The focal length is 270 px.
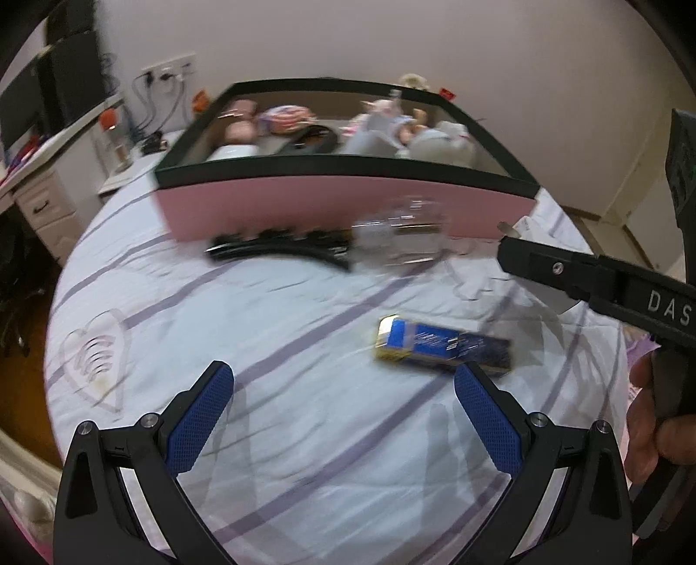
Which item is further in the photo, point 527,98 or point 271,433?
point 527,98

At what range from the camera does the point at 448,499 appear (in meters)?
0.089

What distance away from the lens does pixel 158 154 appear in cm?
74.4

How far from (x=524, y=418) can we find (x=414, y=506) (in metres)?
0.068

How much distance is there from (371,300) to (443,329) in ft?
0.145

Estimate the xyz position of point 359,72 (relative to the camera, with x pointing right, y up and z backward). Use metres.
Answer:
(0.076, 0.869, -0.837)

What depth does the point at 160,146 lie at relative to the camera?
2.438 ft

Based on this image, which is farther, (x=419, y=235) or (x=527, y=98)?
(x=527, y=98)

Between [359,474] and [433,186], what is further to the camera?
[433,186]

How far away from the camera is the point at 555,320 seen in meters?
0.155

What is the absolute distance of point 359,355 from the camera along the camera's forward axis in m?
0.133

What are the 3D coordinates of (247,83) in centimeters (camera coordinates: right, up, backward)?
(-11.9, 25.8, -25.3)

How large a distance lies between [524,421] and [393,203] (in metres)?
0.139

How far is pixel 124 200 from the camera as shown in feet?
0.618

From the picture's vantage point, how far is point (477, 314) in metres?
0.154

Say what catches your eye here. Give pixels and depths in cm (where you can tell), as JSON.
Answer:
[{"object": "white striped bedspread", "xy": [279, 313], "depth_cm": 14.2}, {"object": "black hair clip", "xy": [279, 250], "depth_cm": 16.4}, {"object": "clear bottle", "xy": [400, 237]}]

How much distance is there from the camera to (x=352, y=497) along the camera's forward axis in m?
0.090

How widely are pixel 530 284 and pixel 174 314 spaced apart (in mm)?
199
